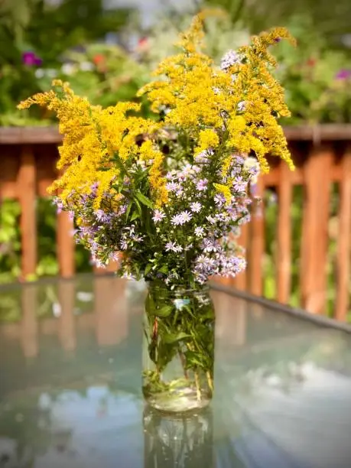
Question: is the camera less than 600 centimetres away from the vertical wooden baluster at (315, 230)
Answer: Yes

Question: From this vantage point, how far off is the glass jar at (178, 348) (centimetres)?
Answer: 135.3 centimetres

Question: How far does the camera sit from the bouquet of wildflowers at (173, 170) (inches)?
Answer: 53.1 inches

